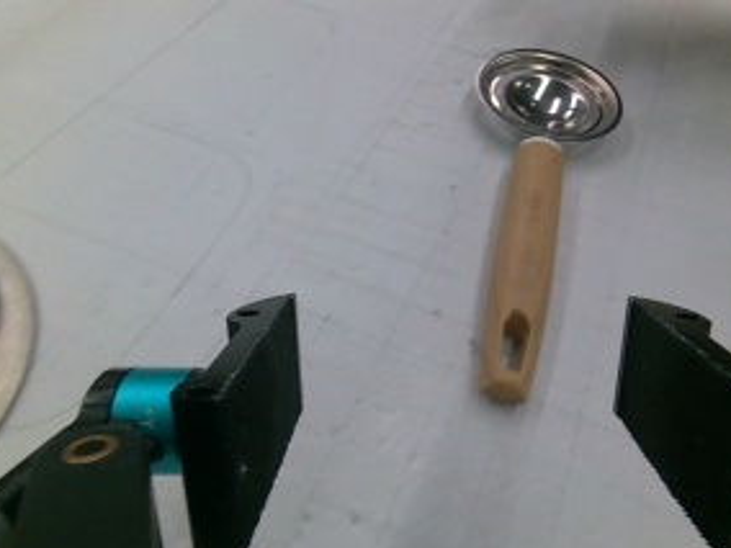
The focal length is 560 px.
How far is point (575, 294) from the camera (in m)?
0.223
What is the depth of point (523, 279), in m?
0.203
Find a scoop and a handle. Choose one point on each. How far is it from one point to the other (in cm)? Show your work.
Scoop: at (552, 96), depth ≈ 28.3 cm
Handle: at (521, 271), depth ≈ 20.5 cm
Difference across the image ≈ 10.0 cm
Depth difference = 28.3 - 20.5 = 7.8 cm
Distance = √(difference across the image² + depth difference²) = √(10.0² + 7.8²) = 12.7 cm
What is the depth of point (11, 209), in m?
0.224
